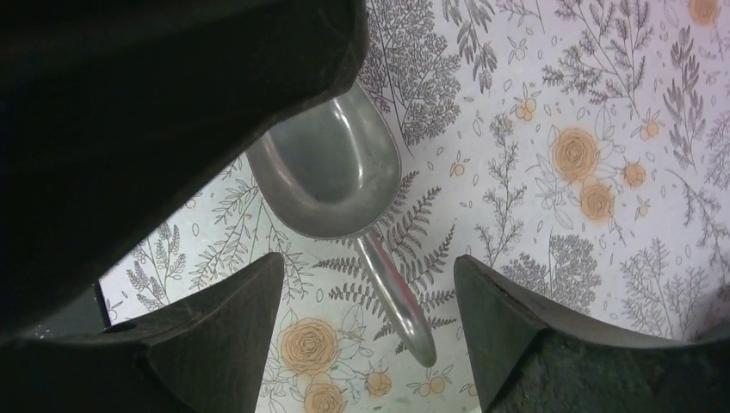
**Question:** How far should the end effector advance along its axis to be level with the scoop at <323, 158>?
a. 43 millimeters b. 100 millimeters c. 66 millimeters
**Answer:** b.

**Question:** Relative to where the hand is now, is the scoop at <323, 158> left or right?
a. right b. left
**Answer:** b.

